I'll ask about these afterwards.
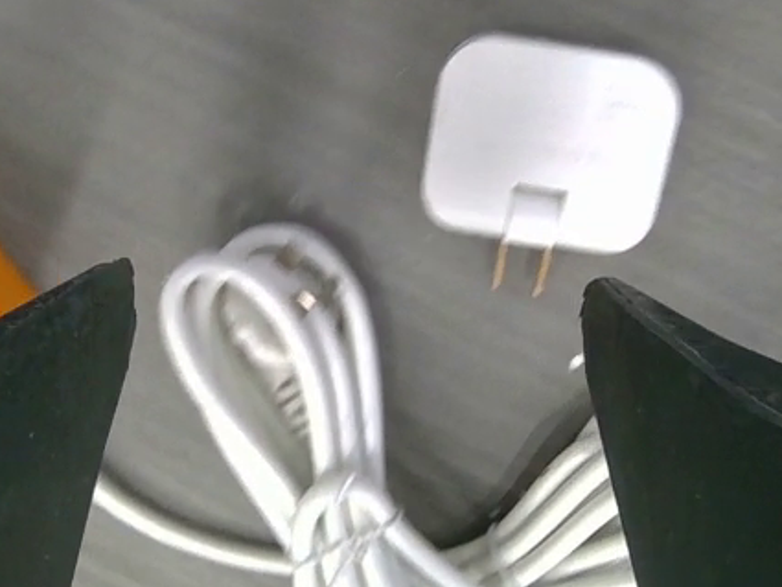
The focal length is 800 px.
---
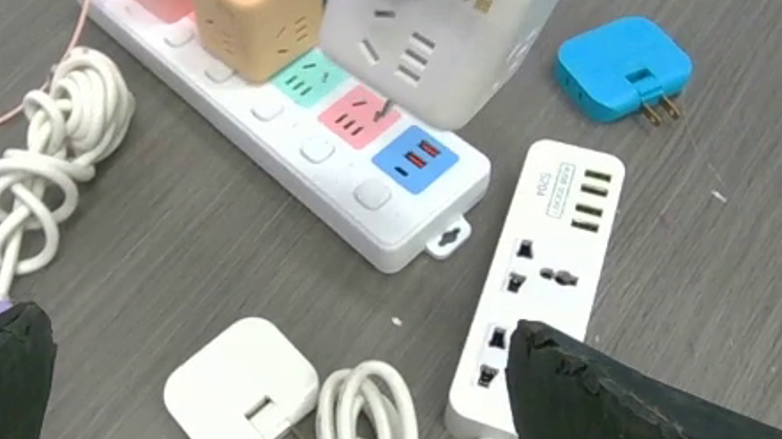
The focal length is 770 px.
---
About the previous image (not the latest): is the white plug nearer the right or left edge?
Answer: Right.
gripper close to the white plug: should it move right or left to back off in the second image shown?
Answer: Right.
